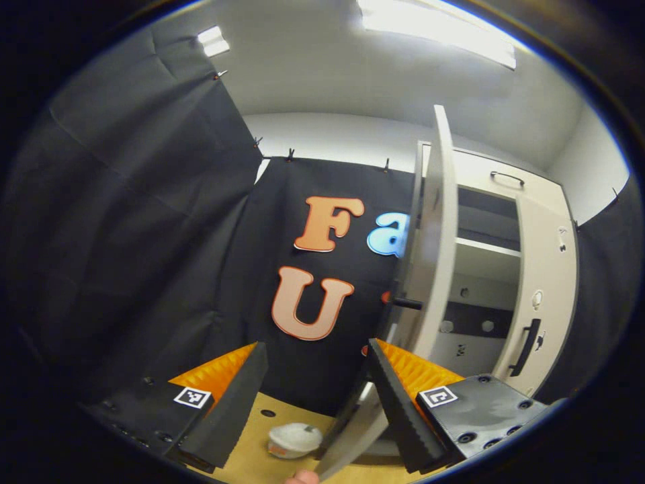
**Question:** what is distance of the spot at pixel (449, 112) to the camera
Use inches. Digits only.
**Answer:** 59

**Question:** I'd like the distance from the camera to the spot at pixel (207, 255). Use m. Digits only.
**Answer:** 0.77

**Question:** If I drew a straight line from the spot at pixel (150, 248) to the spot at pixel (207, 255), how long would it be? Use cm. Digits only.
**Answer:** 29

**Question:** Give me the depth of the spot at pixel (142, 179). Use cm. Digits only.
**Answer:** 41

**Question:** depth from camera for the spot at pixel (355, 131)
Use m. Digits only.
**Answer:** 1.88

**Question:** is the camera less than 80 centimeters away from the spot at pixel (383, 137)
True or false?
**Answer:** false

